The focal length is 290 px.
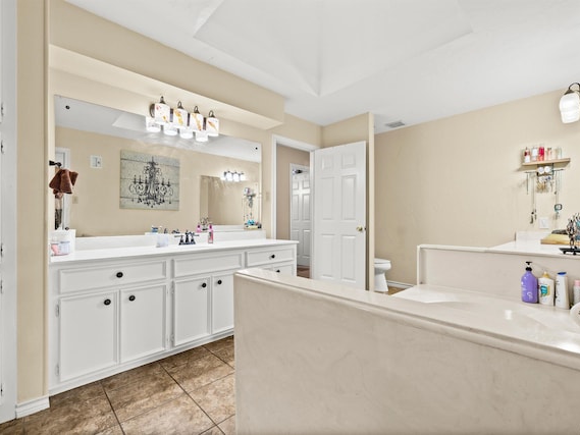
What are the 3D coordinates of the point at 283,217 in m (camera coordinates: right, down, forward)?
(-0.12, 0.00, 5.68)

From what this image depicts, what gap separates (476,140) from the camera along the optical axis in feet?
11.7

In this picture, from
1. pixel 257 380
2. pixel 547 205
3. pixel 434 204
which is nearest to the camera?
pixel 257 380

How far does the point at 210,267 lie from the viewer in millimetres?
2396

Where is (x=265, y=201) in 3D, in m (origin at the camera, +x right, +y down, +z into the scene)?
(-0.30, -0.20, 3.55)

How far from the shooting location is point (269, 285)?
0.87 m

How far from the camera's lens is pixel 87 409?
1.61 meters

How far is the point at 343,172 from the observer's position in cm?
385

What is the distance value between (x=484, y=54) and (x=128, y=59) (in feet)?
9.34

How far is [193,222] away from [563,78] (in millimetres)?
3866

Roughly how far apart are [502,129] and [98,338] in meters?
4.38

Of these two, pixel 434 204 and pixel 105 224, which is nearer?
pixel 105 224

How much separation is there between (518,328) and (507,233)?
3528 millimetres

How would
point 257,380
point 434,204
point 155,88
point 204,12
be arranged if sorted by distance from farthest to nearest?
point 434,204 > point 155,88 > point 204,12 > point 257,380

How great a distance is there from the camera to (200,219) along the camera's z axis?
2.94 meters

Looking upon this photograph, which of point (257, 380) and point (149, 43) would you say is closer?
point (257, 380)

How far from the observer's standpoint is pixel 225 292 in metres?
2.50

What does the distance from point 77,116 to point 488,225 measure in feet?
14.0

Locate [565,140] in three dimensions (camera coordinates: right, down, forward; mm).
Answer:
(2809, -790, 2940)

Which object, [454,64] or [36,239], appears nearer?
[36,239]

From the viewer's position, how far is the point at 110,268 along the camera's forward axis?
189 centimetres

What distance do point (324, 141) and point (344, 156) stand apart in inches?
21.6

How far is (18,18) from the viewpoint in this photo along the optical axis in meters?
1.54
